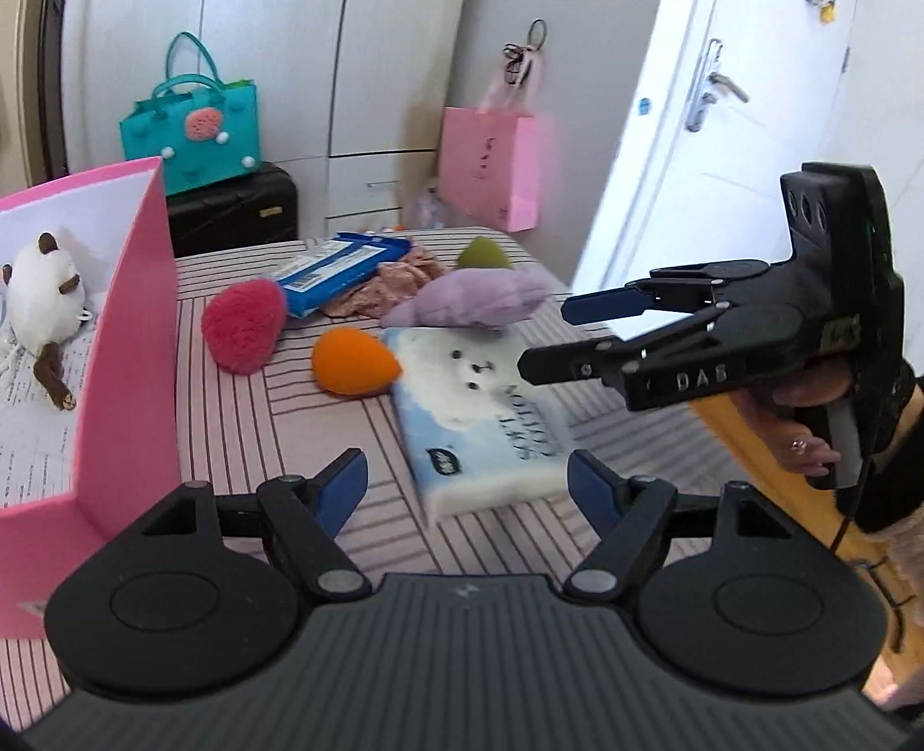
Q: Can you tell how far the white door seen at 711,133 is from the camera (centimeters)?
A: 75.0 centimeters
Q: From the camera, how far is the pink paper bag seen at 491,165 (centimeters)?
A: 91.2 centimeters
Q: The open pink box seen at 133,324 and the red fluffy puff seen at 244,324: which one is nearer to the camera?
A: the open pink box
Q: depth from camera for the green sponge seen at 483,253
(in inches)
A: 14.3 inches
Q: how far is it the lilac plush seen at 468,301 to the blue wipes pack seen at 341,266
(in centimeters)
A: 10.3 centimeters
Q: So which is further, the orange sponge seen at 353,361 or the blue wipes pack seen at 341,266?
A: the blue wipes pack
